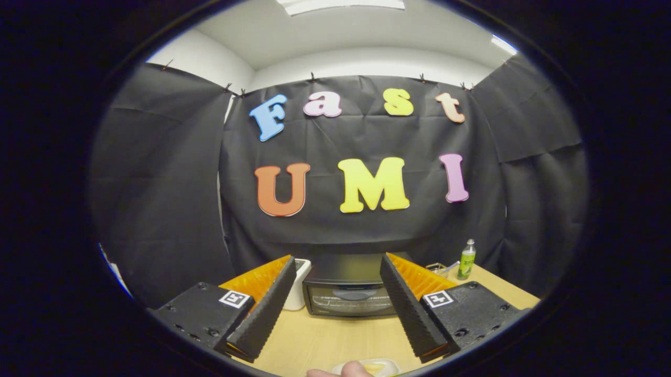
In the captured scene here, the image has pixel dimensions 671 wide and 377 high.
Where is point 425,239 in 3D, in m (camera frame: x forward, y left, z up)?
(0.740, -0.431, -0.277)

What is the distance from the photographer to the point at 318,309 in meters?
0.361

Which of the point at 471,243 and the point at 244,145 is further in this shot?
the point at 244,145

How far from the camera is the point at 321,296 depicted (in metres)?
0.362

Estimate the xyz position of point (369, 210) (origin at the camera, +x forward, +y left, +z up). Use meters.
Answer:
(0.790, -0.140, -0.104)

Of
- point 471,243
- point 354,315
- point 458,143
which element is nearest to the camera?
point 354,315

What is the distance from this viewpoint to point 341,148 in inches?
33.51

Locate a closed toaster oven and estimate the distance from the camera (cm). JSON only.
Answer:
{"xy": [348, 293], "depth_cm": 35.0}

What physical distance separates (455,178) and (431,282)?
894mm

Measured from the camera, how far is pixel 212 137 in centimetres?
69.5

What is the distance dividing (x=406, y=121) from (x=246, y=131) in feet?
3.192

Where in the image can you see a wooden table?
(324,340)

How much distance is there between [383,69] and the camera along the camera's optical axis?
3.102 feet

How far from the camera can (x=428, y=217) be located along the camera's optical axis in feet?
2.450

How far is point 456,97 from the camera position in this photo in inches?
32.57

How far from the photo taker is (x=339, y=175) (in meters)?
0.829

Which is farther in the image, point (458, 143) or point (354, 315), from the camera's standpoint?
point (458, 143)

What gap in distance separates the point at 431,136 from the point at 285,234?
39.44 inches

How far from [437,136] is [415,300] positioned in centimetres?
101.8
